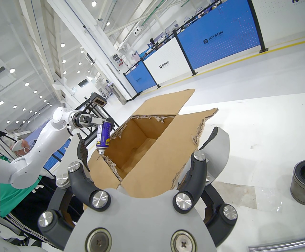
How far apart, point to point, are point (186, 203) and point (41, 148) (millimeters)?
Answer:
About 626mm.
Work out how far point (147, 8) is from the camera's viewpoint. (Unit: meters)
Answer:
About 3.891m.
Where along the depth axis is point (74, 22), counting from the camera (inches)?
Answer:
About 124.7in.
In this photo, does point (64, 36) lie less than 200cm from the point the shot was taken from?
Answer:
No.
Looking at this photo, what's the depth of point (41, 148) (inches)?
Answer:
About 18.6in.
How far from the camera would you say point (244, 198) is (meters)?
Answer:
About 0.225m.
